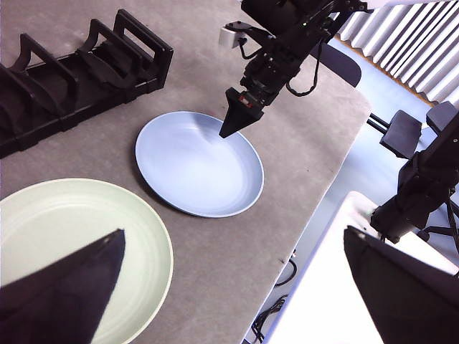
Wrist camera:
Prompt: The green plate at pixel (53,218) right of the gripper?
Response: No

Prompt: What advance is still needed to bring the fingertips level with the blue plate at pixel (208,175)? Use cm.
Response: 35.2 cm

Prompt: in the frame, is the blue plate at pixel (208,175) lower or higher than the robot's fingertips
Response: Higher

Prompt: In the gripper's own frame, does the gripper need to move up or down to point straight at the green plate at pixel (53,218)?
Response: Down

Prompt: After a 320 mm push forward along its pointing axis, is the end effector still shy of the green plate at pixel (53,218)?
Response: No

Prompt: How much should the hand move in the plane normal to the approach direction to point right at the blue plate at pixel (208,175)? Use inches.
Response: Left by 1.6 in, down by 4.2 in

